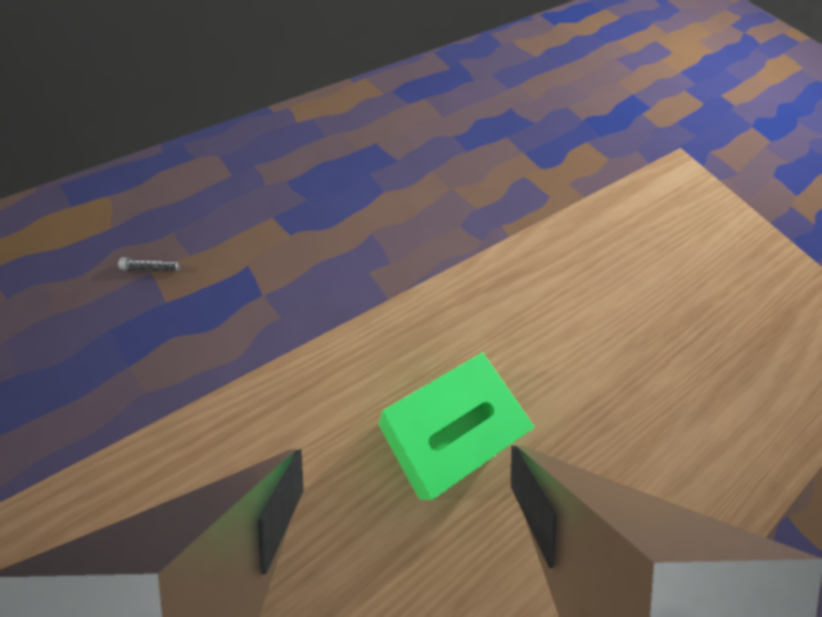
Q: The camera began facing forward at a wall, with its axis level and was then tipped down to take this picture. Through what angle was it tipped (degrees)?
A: approximately 63°
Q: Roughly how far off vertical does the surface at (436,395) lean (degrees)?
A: approximately 90°
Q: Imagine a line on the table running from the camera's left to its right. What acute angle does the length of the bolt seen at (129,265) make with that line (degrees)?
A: approximately 1°
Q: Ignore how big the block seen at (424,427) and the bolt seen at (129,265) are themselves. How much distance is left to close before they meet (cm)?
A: approximately 17 cm
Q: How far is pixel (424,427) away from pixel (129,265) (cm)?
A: approximately 22 cm
